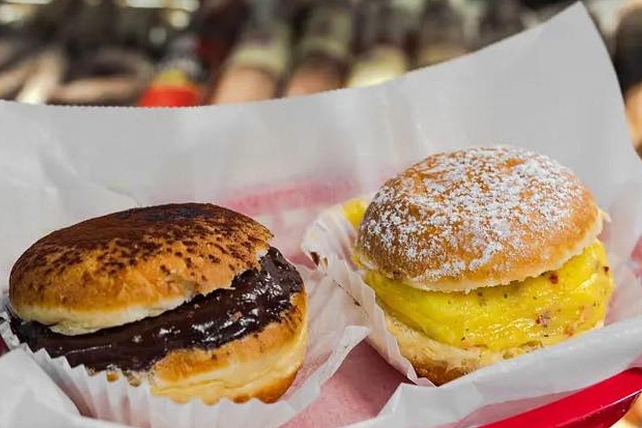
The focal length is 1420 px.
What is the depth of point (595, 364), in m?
0.438
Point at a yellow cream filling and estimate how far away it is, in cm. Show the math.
Position in the image: (503, 305)
Edges: (379, 303), (607, 303)
Span in the image = 607 - 379 = 228 px
Real span ~ 7.5 cm
Distance from the camera = focal length * real span / span in the image = 1420 * 7.5 / 228 = 46.7 cm
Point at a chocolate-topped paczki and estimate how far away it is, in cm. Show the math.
Position in the image: (166, 301)
Edges: (12, 277), (305, 324)
Span in the image = sqrt((305 - 12)**2 + (324 - 277)**2) = 297 px
Real span ~ 9.0 cm
Distance from the camera = focal length * real span / span in the image = 1420 * 9.0 / 297 = 43.0 cm
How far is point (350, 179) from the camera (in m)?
0.559
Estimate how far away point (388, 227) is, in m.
0.483
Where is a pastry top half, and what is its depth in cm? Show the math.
Position in the image: (133, 265)
Edges: (9, 296), (268, 231)
Span in the image = sqrt((268 - 9)**2 + (296 - 231)**2) = 267 px
Real span ~ 8.1 cm
Distance from the camera = focal length * real span / span in the image = 1420 * 8.1 / 267 = 43.1 cm
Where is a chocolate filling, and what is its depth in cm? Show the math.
Position in the image: (177, 322)
Edges: (34, 350), (301, 289)
Span in the image = sqrt((301 - 34)**2 + (350 - 289)**2) = 274 px
Real span ~ 8.3 cm
Distance from the camera = focal length * real span / span in the image = 1420 * 8.3 / 274 = 43.0 cm
